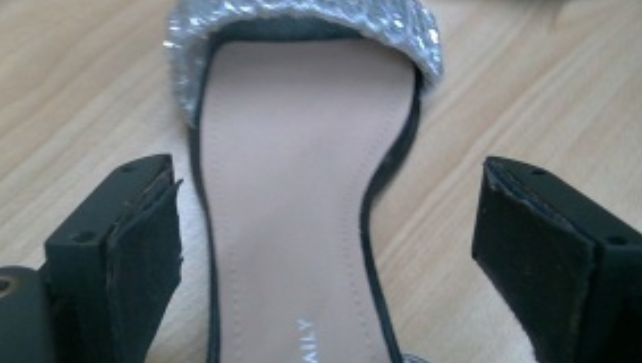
Of the pair pixel 5,110 and pixel 370,314, the one farther out is pixel 5,110.
Between pixel 366,302 and pixel 470,100, the distance is 11.3 centimetres.
As for pixel 366,302 and pixel 28,155, the farther away is pixel 28,155.
The distance from the camera to pixel 48,345 is 5.8 centimetres.
Looking through the camera, pixel 191,37 is about 15.8 centimetres away.
The depth of pixel 470,100 is 21.1 centimetres.
